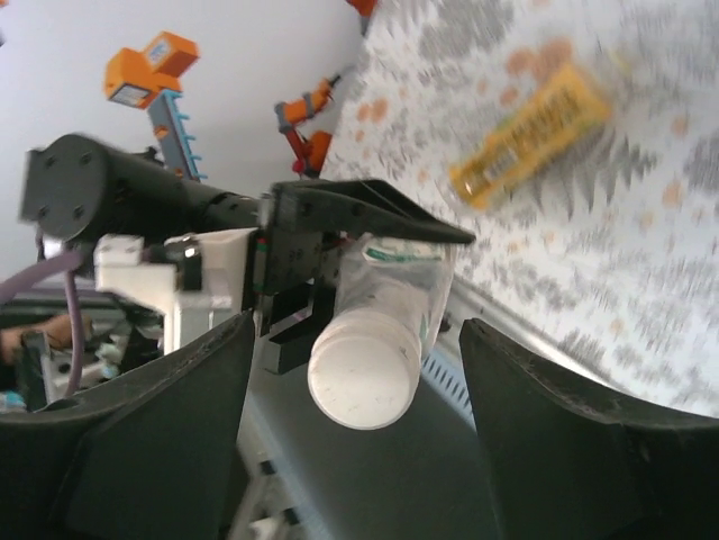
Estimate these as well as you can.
(1) Relative to the gripper, which way, right or left in the camera view, is the orange-yellow bottle at column 534, row 135's sideways misalignment?
Solution: Right.
(2) Is the x-value of the orange-yellow bottle at column 534, row 135 larger than that of the white cap at column 362, row 377 in the image?
Solution: Yes.
(3) Leaving out the nearer of the white cap at column 362, row 377 and the orange-yellow bottle at column 534, row 135 to the camera, is the orange-yellow bottle at column 534, row 135 the one left?
Solution: Yes.
(4) If the orange-yellow bottle at column 534, row 135 and the white cap at column 362, row 377 were towed in a line straight toward the camera, would the orange-yellow bottle at column 534, row 135 be in front?
Solution: No.
